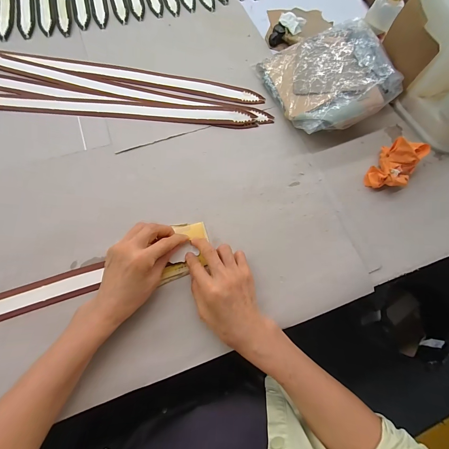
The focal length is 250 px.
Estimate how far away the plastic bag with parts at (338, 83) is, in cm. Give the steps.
Edge pixels: (279, 106), (385, 52)
Physical span ≈ 23.0 cm
Span in the image = √((385 - 279)² + (106 - 52)²) = 119 px
Depth = focal length · physical span / span in the image = 250 · 23.0 / 119 = 48.3 cm
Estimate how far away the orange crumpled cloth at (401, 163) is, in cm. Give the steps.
Edge pixels: (364, 185), (429, 145)
Physical span ≈ 12.6 cm
Span in the image = √((429 - 364)² + (185 - 145)²) = 76 px
Depth = focal length · physical span / span in the image = 250 · 12.6 / 76 = 41.4 cm
